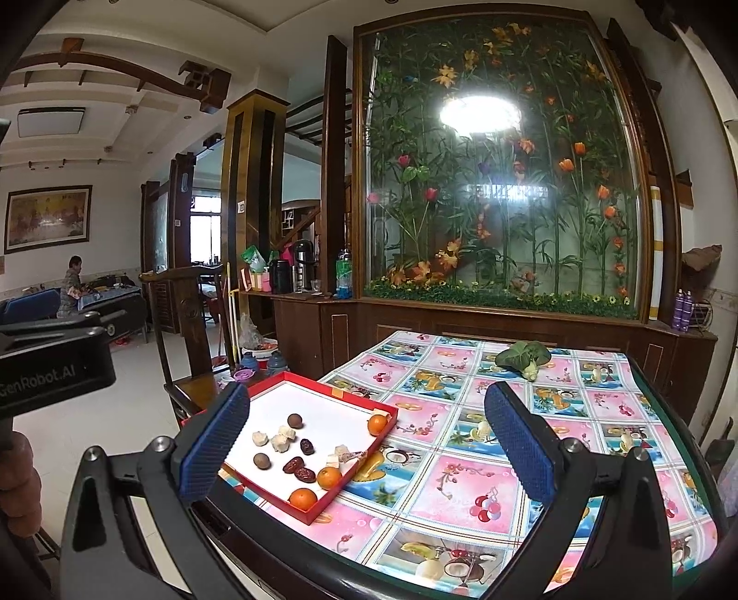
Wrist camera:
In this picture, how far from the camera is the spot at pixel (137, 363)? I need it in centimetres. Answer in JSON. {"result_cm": 229.5}
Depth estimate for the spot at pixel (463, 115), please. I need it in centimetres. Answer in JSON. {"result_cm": 136.0}
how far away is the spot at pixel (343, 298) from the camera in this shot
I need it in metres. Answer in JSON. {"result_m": 1.822}
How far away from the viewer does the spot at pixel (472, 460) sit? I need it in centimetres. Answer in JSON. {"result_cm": 35.5}
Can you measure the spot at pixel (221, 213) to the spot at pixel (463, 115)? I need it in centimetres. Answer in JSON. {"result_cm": 211.8}
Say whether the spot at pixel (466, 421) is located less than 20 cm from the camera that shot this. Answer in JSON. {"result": false}
